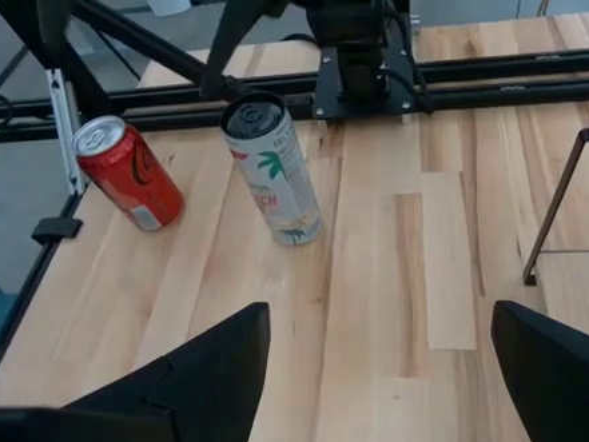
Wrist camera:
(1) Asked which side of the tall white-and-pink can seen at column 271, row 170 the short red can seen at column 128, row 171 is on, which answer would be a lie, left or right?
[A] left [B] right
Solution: [B]
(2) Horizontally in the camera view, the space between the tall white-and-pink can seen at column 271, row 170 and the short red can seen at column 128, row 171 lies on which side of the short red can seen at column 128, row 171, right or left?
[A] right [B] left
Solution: [A]
